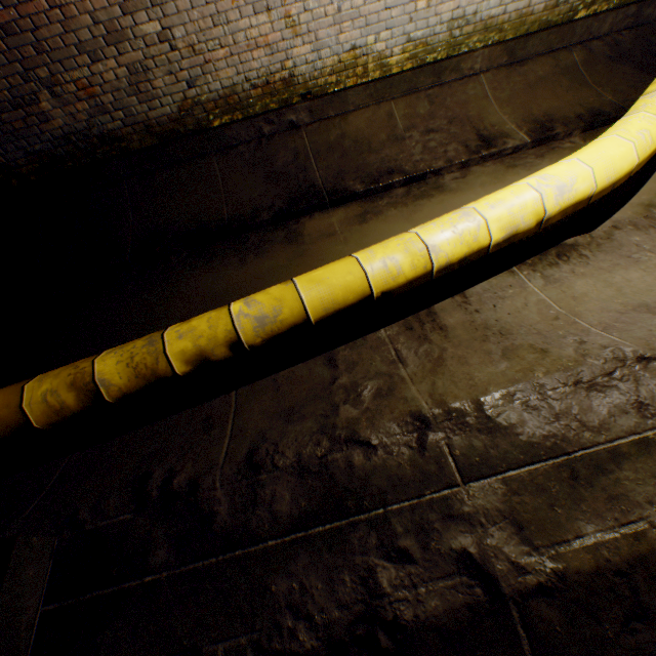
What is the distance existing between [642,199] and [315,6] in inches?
158

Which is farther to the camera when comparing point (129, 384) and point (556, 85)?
point (556, 85)

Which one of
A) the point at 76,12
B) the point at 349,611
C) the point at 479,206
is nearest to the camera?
the point at 349,611

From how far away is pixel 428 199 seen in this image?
3803 millimetres

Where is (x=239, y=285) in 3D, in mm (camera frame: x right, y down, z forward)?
(-948, -455, 3508)

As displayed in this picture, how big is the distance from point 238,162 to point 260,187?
0.53 m

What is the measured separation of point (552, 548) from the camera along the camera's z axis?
1.43m

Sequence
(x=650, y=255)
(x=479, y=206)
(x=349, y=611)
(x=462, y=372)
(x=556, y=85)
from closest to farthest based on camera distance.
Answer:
(x=349, y=611)
(x=462, y=372)
(x=479, y=206)
(x=650, y=255)
(x=556, y=85)

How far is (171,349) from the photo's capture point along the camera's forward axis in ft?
7.17

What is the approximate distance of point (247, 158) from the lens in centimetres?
441

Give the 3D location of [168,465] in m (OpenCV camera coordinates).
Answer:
(-1.00, 0.87, 2.06)

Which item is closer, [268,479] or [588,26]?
[268,479]

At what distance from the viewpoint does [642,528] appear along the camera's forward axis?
4.64ft

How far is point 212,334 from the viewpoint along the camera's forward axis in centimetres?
220

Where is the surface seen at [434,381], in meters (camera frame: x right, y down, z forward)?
(0.68, 0.35, 2.11)

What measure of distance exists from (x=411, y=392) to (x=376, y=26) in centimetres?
445

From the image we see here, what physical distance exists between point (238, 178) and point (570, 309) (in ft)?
13.1

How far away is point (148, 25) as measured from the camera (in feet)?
11.5

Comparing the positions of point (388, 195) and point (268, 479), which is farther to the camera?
point (388, 195)

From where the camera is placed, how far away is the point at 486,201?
246 centimetres

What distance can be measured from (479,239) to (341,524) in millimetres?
2074

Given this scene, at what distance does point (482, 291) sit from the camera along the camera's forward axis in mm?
2717

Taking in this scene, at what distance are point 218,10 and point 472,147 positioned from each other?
3227mm
